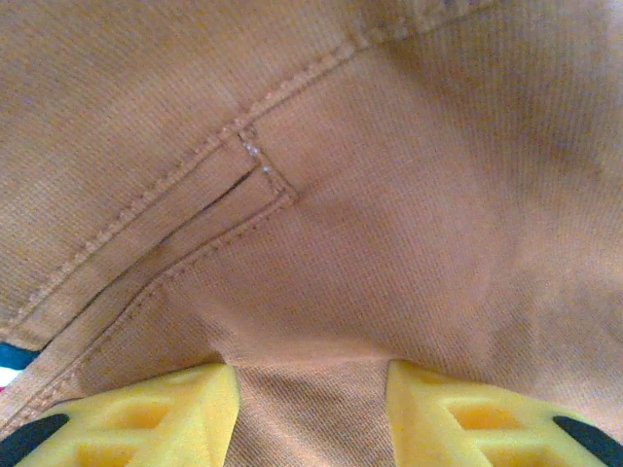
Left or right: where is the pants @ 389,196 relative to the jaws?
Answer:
right
